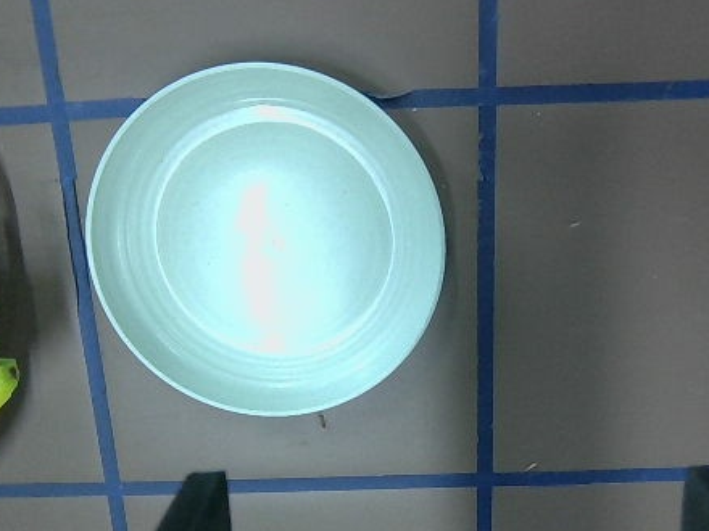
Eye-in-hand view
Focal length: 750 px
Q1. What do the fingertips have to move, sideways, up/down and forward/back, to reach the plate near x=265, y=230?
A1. Should be 9.5 cm to the left, 2.2 cm up and 27.8 cm forward.

